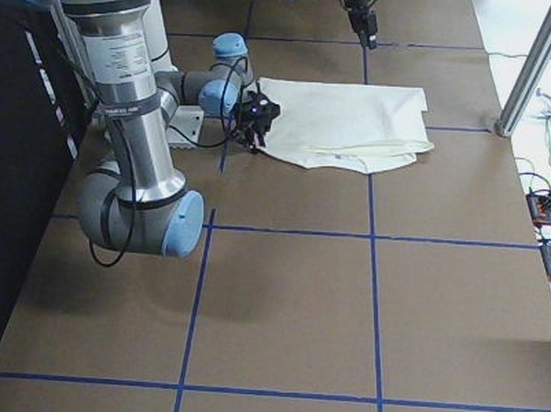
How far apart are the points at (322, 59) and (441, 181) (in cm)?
59.9
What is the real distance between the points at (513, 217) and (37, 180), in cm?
119.7
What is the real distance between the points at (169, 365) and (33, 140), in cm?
65.5
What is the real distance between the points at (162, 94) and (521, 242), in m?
0.903
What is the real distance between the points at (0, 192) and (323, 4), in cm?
129.2
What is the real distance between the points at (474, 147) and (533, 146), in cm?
28.6
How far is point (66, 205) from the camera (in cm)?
128.2
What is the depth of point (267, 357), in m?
1.057
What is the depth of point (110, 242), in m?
0.870
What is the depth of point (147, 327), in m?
1.093
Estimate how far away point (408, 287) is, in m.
1.156
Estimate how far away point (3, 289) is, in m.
1.162
